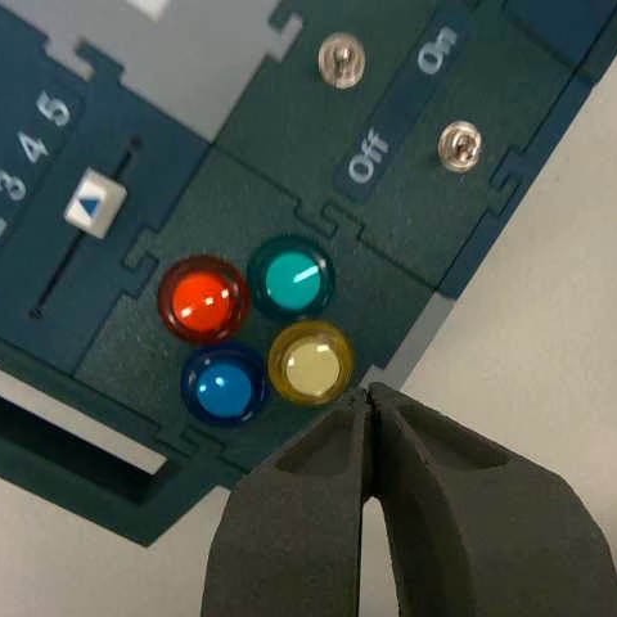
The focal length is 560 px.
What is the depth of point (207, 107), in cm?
19.7
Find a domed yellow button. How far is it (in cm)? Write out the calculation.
Position in the image: (311, 364)
Edges: (268, 363), (354, 363)
Span in the image = 354 - 268 = 86 px
True span ≈ 3.3 cm
Depth = focal length * true span / span in the image = 560 * 3.3 / 86 = 21.5 cm
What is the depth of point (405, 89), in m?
0.205
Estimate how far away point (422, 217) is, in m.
0.214
